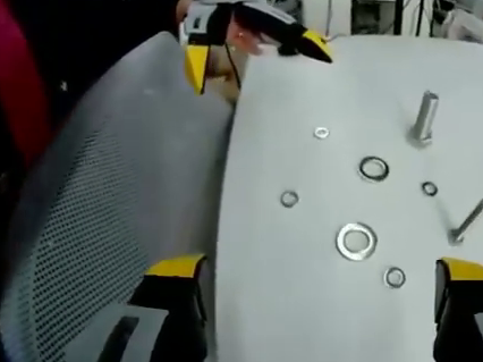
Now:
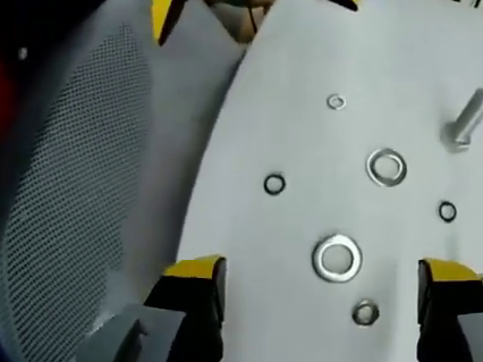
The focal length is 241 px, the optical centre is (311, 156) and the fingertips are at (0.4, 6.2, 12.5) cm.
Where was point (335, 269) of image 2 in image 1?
[356, 249]
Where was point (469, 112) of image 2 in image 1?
[424, 113]
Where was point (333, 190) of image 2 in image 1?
[337, 193]
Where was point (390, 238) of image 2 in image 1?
[393, 218]
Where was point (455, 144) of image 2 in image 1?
[421, 141]
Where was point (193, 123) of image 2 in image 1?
[206, 165]
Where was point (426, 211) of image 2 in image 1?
[413, 192]
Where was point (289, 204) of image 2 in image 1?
[304, 212]
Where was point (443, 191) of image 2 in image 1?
[422, 175]
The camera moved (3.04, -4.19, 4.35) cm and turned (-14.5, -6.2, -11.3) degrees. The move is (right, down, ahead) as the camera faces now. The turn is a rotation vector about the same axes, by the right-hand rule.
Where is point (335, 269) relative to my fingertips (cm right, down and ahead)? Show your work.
Same point in image 1: (356, 249)
Lens distortion: large, but it has little effect on this depth
Without the rotation = (356, 249) rotated by (14.5, 6.2, 11.3) degrees = (367, 194)
Shift in y = 194 - 269 = -75 px
Pixels from centre = 194 - 156 = 38 px
Depth = (focal length * move down - pixels from centre * move ahead) / shift = (241 * (-4.19) - 38 * 4.35) / (-75) = (-1009.79 - 165.3) / (-75) = -1175.09 / (-75) = 15.7 cm
Right of the camera: about 1.7 cm
Down from the camera: about 8.0 cm
From the fingertips = (right, down, depth) - fingertips = (1.7, 8.0, 15.7) - (0.4, 6.2, 12.5) = (1.3, 1.8, 3.2) cm
Between the fingers? no
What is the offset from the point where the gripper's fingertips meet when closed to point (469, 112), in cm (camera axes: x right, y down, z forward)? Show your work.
Same point in image 1: (424, 113)
Lens distortion: too large to triangulate
Depth: about 16.2 cm
Right of the camera: about 12.8 cm
Down from the camera: about -3.5 cm
From the fingertips = (right, down, depth) - fingertips = (12.8, -3.5, 16.2) - (0.4, 6.2, 12.5) = (12.4, -9.7, 3.7) cm
Between the fingers? no
